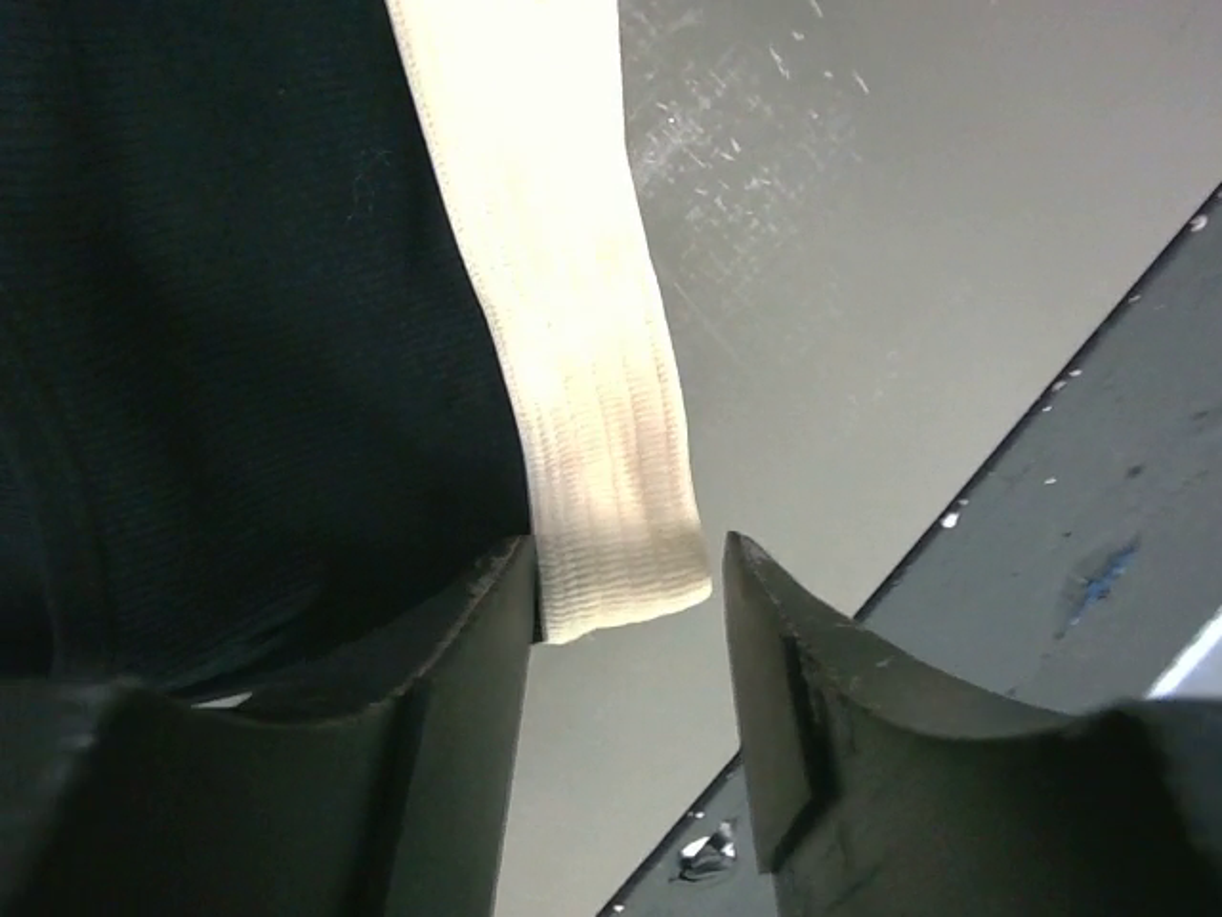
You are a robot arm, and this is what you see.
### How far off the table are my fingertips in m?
0.028m

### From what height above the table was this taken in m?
0.158m

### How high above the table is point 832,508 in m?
0.000m

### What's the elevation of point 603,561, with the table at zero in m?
0.018m

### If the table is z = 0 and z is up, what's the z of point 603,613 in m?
0.017m

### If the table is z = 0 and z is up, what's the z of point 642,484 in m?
0.016m

